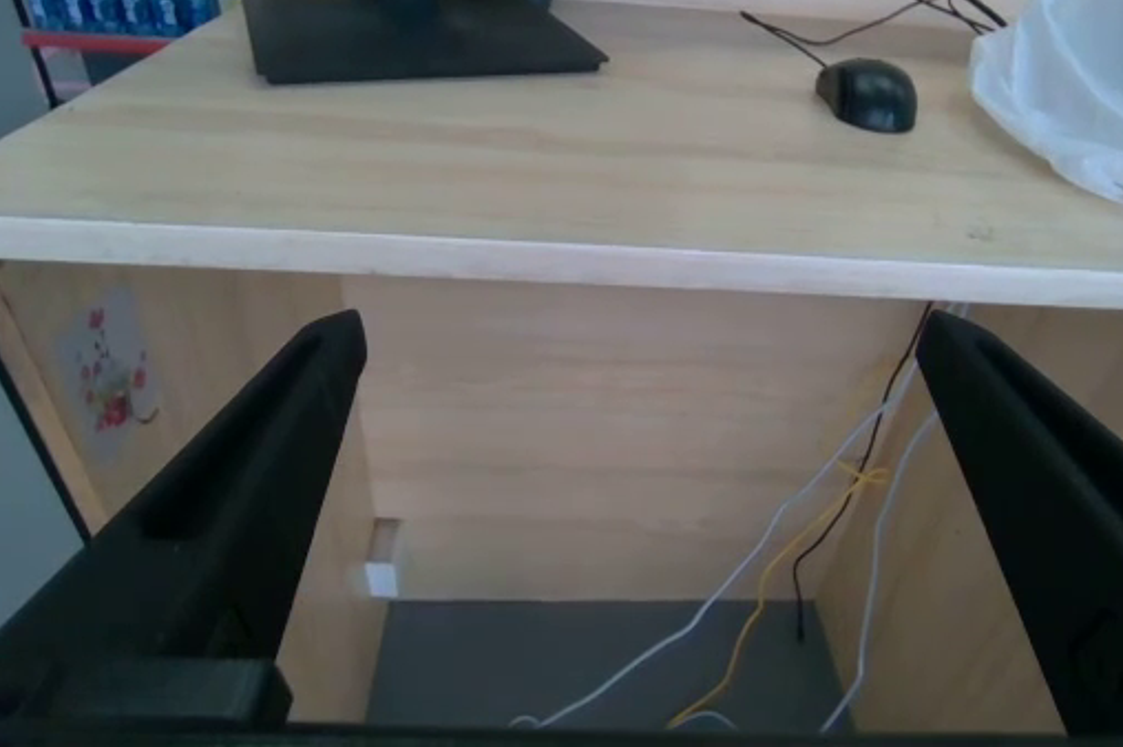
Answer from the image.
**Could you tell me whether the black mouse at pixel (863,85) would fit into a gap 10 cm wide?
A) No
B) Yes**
B

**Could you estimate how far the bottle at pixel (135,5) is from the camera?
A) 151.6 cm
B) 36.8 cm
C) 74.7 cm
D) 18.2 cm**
A

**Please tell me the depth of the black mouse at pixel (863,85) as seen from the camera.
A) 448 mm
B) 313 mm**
A

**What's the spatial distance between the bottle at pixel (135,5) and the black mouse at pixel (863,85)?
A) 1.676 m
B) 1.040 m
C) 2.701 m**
A

